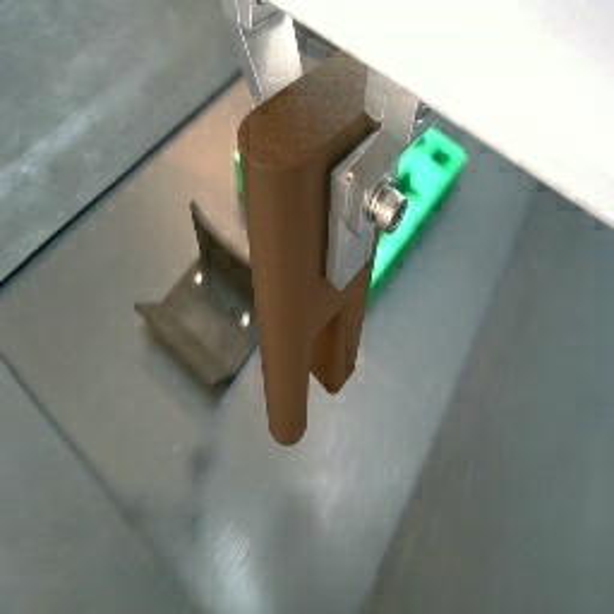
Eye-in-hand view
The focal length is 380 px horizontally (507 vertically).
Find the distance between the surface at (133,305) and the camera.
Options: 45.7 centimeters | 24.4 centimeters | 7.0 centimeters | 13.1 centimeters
45.7 centimeters
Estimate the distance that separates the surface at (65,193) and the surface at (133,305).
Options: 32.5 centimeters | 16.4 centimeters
16.4 centimeters
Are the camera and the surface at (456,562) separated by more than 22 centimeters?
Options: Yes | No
Yes
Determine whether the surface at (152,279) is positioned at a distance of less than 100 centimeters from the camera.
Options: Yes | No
Yes
